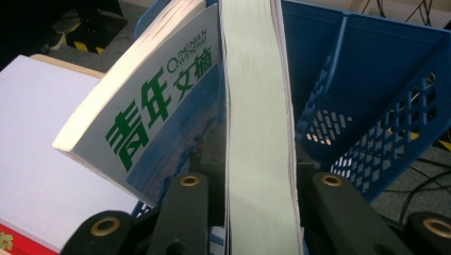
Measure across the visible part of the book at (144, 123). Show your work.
Physical size ≈ 18.5 cm
Edge pixels: (102, 176), (217, 32)
Apparent size = √((217 - 102)² + (176 - 32)²) = 184 px
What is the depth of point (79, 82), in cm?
51.9
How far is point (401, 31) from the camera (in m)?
0.195
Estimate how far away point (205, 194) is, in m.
0.065
